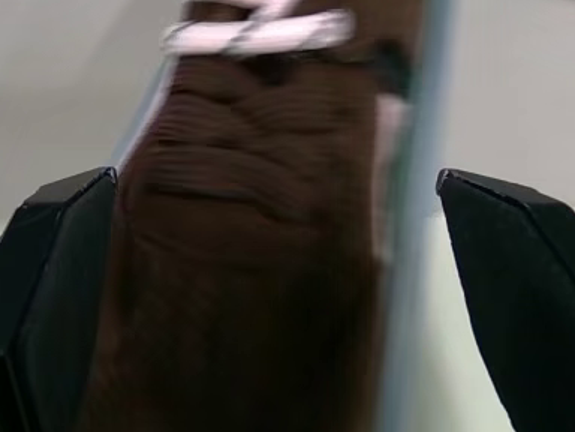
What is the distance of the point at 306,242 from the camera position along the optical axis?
0.370 feet

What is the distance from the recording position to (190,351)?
10.4cm

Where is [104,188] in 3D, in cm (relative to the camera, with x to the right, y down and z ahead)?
(-2.9, -0.4, 9.0)

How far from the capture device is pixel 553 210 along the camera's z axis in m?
0.081

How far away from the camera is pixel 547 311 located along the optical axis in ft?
0.249

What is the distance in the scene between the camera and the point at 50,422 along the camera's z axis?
0.220ft

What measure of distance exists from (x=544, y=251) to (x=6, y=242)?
0.217 ft

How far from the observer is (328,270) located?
0.112 meters

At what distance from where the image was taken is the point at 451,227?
10.3 cm

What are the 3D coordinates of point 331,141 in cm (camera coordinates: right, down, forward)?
(0.9, -1.6, 12.3)

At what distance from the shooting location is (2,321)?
0.200 ft

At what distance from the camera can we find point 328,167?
0.121 meters

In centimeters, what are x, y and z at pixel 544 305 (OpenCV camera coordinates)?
(3.1, 1.1, 7.6)
